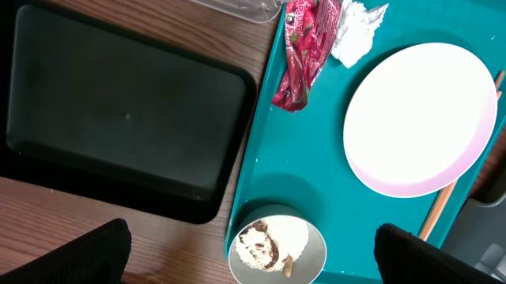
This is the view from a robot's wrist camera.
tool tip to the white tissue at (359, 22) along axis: 20.5 cm
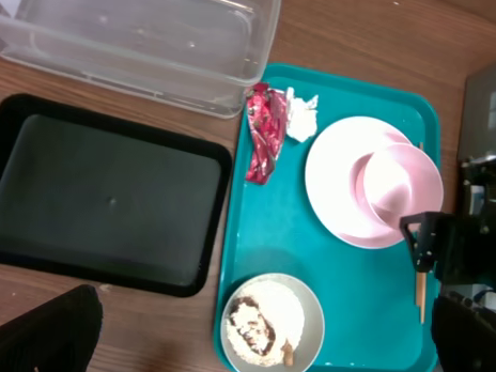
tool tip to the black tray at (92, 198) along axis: 29.9 cm
